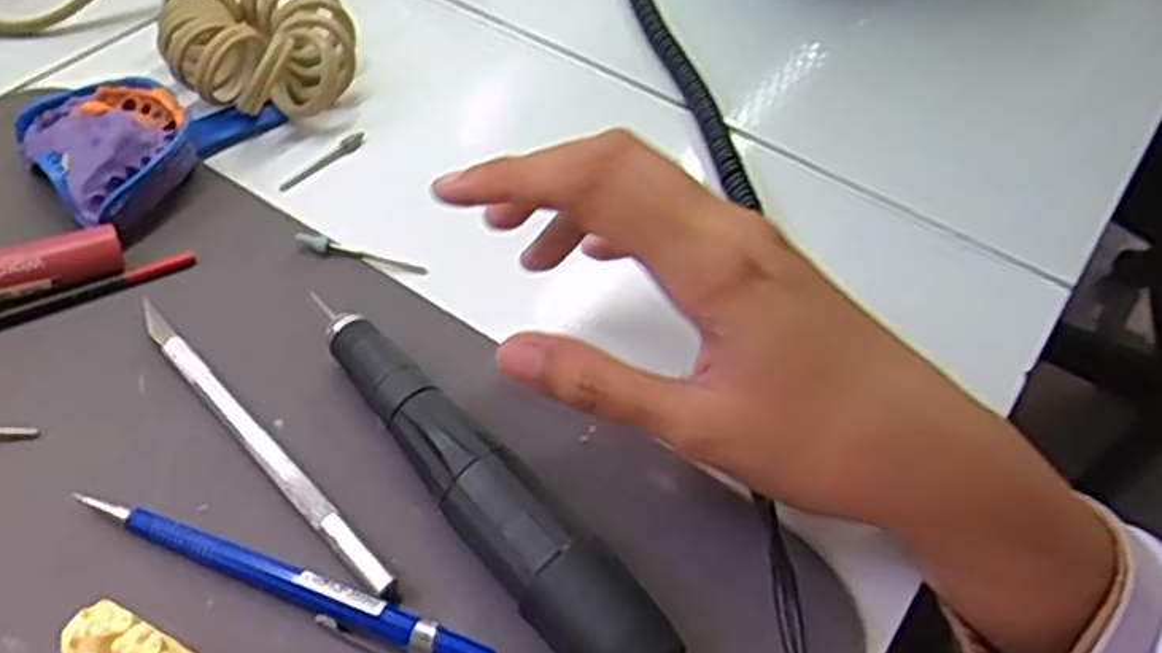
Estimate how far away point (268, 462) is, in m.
0.30
